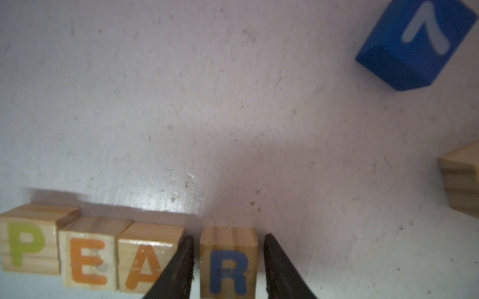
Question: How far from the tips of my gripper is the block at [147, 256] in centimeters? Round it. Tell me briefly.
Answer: The separation between the fingertips and the block at [147, 256] measures 4 cm.

